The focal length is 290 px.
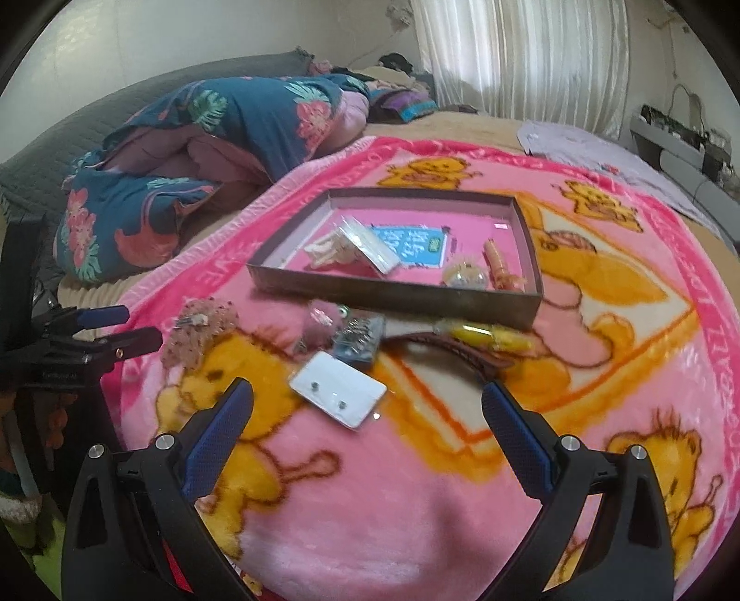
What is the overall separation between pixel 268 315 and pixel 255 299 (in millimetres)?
42

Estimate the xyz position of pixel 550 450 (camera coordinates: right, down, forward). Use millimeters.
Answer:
(55, 44, 64)

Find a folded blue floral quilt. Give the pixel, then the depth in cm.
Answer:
[194, 151], 52.1 cm

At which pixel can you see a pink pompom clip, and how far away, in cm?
[318, 323], 23.1 cm

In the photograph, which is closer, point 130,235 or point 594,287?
point 594,287

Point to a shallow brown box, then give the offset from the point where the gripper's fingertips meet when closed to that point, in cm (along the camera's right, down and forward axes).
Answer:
(392, 288), offset (2.1, -5.0, 11.7)

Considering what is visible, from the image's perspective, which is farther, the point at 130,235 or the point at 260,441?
the point at 130,235

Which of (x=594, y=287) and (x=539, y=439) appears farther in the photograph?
(x=594, y=287)

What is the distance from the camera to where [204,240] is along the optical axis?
0.436m

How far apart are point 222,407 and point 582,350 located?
0.278m

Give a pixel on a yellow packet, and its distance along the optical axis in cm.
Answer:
(486, 336), 19.9 cm

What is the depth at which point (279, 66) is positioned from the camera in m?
1.347

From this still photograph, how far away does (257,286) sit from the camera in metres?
0.313

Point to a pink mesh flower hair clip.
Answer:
[201, 330]

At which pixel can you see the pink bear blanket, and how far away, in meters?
(601, 295), 0.245 meters

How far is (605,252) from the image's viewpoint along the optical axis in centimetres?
29.7

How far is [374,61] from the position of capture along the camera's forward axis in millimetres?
1921

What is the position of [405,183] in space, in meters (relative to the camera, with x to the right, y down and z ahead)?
(0.073, -0.231, 0.510)

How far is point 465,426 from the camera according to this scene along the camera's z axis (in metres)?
0.174

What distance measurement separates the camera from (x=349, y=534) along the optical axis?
0.438 ft

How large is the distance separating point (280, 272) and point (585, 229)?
45.1 cm

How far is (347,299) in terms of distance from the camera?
275 millimetres

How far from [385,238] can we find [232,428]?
0.313m
